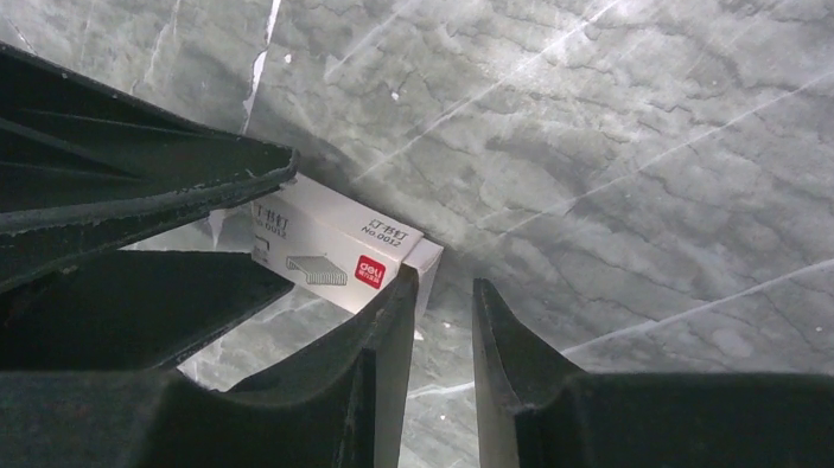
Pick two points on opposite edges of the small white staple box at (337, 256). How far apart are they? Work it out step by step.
Real size ~ 3.2 cm
Edge pixels: (319, 295), (362, 206)
Size in the image = sqrt((362 - 319)**2 + (295 - 206)**2) = 99 px
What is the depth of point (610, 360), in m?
0.15
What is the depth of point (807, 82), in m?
0.10
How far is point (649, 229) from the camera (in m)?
0.13
